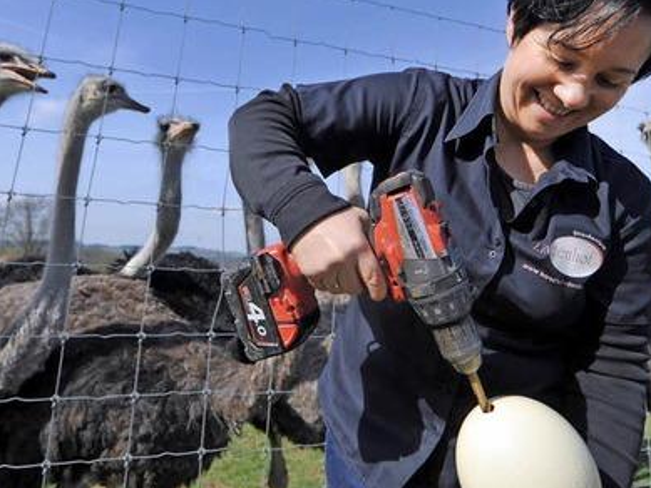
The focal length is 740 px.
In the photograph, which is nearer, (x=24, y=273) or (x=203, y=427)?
(x=203, y=427)

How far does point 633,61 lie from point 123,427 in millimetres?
1547

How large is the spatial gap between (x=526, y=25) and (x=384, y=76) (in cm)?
15

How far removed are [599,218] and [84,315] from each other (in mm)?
1608

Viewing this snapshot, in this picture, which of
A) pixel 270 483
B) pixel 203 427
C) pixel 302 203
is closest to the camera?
pixel 302 203

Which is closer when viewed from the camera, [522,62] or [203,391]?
[522,62]

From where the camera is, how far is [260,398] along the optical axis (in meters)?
2.12

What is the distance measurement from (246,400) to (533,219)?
1439 millimetres

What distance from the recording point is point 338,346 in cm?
93

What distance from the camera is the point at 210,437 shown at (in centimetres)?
202

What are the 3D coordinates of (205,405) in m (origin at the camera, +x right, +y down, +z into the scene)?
(-0.30, 0.41, 1.88)

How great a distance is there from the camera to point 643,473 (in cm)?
328

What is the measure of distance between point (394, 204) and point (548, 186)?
0.70 ft

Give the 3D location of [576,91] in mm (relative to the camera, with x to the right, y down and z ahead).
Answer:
(240, -146, 703)

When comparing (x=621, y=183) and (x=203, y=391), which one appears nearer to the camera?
(x=621, y=183)

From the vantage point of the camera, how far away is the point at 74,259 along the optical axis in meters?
2.08

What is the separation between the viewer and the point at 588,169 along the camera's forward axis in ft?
2.59

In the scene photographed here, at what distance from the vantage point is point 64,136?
2332mm

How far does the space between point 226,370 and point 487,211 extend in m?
1.43

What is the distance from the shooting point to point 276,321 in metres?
0.78

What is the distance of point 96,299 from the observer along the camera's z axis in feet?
7.01

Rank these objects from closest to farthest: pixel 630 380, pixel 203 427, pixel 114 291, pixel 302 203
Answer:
pixel 302 203
pixel 630 380
pixel 203 427
pixel 114 291

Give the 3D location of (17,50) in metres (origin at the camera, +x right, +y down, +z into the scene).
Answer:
(-0.96, -0.61, 2.42)
